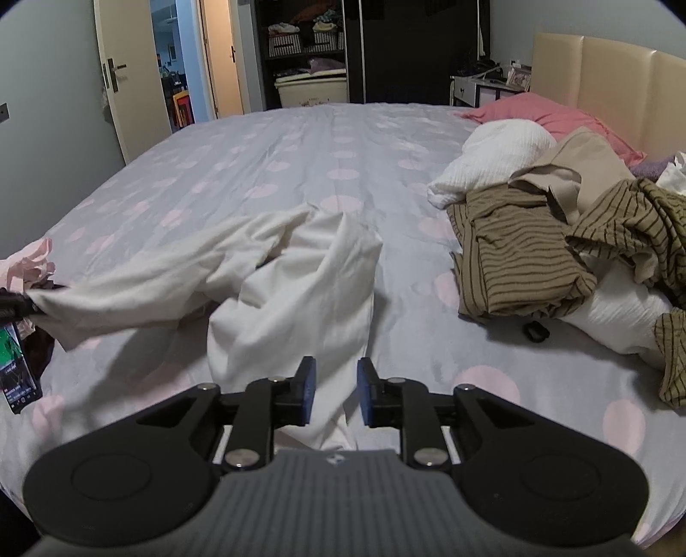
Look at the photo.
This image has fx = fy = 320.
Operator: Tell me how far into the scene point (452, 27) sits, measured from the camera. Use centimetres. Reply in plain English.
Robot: The depth of point (452, 27) is 166 centimetres.
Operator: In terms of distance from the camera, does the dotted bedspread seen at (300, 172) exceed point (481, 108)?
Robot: no
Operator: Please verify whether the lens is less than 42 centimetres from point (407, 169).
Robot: no
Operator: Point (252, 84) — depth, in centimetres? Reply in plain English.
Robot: Point (252, 84) sits 204 centimetres from the camera.
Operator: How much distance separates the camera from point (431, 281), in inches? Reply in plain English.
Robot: In camera coordinates, point (431, 281) has a depth of 16 inches.
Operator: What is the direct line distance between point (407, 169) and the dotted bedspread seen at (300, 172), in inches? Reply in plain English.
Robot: The straight-line distance between point (407, 169) and the dotted bedspread seen at (300, 172) is 10 inches.
